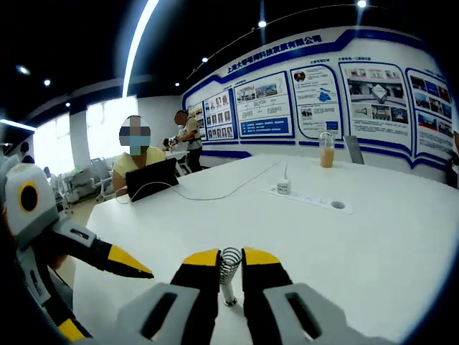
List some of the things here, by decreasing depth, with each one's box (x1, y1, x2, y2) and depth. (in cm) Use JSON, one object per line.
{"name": "office chair", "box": [177, 156, 191, 175], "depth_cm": 223.9}
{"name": "office chair", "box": [344, 136, 364, 165], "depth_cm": 81.6}
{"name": "white power adapter", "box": [277, 163, 291, 195], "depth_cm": 41.8}

